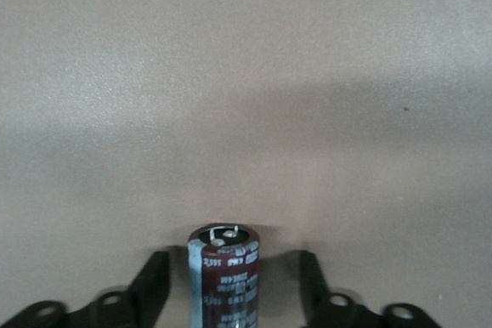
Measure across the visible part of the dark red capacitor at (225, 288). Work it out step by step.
Physical span ≈ 2.8 cm
Endpoints: (190, 288), (257, 288)
Span in the image = 257 − 190 = 67 px
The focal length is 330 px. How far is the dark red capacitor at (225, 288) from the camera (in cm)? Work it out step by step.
Depth = focal length × physical span / span in the image = 330 × 2.8 / 67 = 13.8 cm
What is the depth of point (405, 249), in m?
0.152
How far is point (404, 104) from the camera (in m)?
0.143
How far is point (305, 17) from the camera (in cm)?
13.9
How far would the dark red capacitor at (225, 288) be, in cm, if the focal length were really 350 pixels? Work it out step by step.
Depth = focal length × physical span / span in the image = 350 × 2.8 / 67 = 14.6 cm
